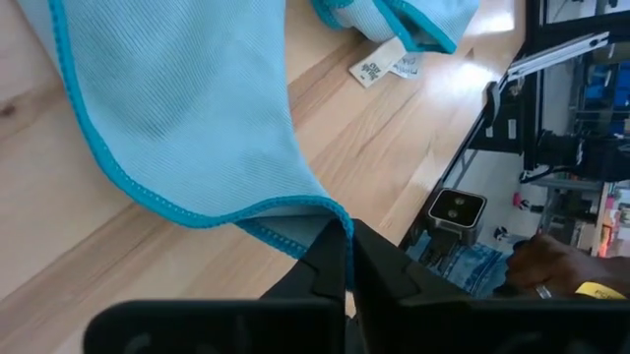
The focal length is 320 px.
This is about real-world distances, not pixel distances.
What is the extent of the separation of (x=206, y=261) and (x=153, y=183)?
5.0 cm

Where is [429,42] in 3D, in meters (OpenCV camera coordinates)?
(0.075, -0.092, 0.211)

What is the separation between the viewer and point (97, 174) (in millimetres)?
110

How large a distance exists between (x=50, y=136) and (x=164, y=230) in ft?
0.17

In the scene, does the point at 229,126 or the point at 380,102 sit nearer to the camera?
the point at 229,126

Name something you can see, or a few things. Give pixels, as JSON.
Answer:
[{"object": "teal hem", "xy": [198, 218]}]

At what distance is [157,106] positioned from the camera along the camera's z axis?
0.11m

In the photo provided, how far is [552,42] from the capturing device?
20.38 inches

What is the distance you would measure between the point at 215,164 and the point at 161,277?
0.05 m

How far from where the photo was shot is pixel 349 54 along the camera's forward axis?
7.96 inches

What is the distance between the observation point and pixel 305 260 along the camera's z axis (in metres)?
0.07

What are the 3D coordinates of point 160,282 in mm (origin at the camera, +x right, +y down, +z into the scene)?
(-66, 43, 133)

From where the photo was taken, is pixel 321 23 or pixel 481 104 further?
pixel 481 104

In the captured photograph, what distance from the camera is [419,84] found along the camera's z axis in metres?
0.28

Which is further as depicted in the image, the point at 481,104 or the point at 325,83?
the point at 481,104

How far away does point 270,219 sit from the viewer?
4.18 inches

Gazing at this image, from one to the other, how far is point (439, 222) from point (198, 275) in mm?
228

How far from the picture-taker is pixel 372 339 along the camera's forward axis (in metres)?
0.08
